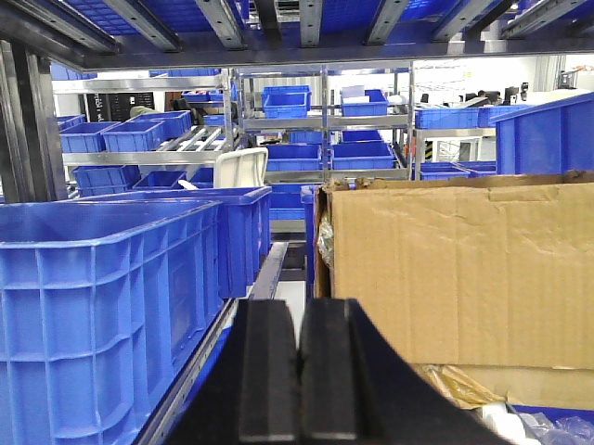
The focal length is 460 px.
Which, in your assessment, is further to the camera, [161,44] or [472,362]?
[161,44]

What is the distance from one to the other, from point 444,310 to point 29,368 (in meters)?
0.314

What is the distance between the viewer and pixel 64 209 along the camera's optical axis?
69.6 cm

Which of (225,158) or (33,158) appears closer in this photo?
(33,158)

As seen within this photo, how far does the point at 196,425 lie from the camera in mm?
72

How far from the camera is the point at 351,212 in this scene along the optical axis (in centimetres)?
39.9

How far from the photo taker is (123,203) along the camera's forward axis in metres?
0.693

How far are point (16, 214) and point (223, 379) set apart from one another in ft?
2.388

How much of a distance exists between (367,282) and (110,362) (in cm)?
21.0

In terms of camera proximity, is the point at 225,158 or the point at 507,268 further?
the point at 225,158

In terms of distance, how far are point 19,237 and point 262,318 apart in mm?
716

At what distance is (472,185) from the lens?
0.569 meters

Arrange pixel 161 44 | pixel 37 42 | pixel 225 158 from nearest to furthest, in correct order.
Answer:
pixel 37 42 → pixel 161 44 → pixel 225 158

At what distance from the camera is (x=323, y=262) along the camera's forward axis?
428 mm

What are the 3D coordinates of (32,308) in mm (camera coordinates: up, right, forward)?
(-64, -169, 299)

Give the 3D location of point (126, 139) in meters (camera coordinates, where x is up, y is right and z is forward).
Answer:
(0.377, -0.932, 2.543)

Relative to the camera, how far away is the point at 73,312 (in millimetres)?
305

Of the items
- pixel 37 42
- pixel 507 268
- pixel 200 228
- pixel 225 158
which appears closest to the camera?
pixel 507 268

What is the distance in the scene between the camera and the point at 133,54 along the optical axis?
963 millimetres

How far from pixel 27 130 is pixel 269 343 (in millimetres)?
984

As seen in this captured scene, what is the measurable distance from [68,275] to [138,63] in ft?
2.534

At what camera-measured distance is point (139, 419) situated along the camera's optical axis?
36.1 centimetres

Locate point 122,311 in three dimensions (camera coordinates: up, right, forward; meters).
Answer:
(-0.076, -0.127, 0.337)
